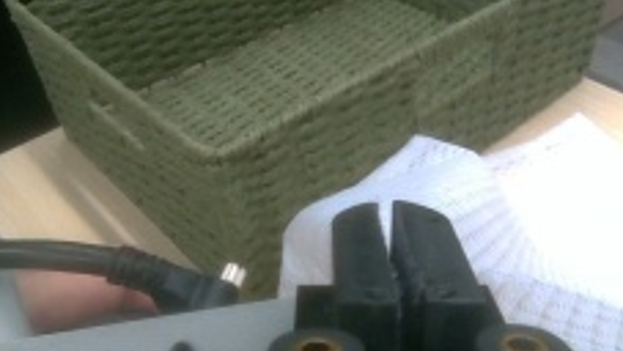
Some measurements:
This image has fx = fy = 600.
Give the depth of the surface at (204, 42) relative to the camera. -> 545 millimetres
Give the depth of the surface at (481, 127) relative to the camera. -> 433 millimetres
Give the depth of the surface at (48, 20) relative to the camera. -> 446 millimetres
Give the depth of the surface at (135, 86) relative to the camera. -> 521 millimetres
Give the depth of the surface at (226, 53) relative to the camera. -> 566 millimetres
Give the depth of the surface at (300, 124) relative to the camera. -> 309 millimetres
